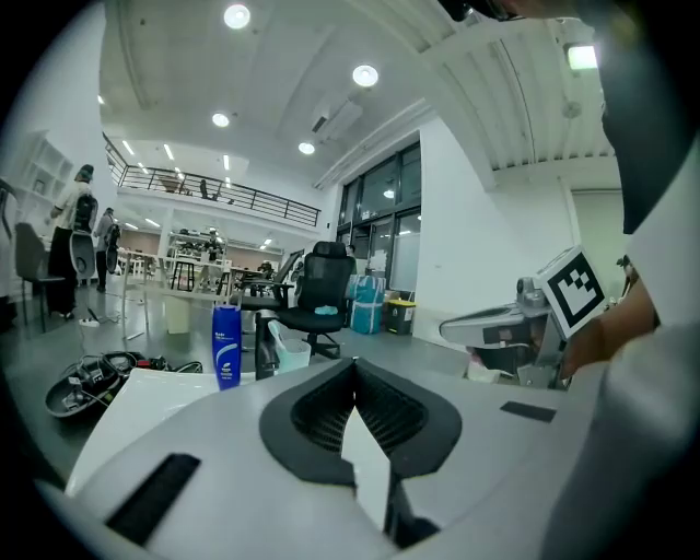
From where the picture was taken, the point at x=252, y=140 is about 12.8ft away.
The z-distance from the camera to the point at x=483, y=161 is 4.4ft.
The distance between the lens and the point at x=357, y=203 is 16.1ft.
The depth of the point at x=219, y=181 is 12.9ft.
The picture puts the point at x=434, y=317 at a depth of 7.5ft.
